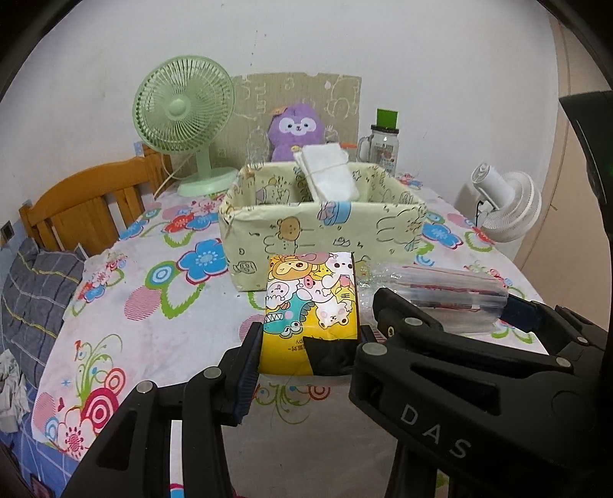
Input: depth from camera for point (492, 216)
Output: Looking through the camera, point (492, 216) is about 61.5 cm away.
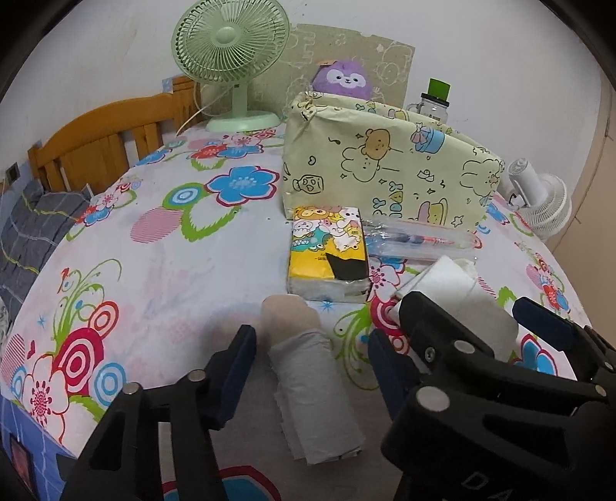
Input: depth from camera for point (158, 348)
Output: Looking through the camera, point (158, 348) is about 11.1 cm away.
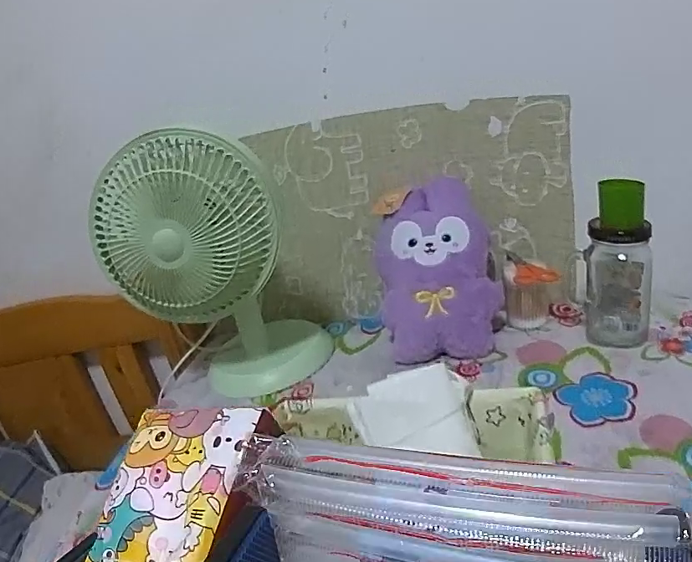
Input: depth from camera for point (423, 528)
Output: Looking through the camera, point (423, 528) is about 9.2 cm away.
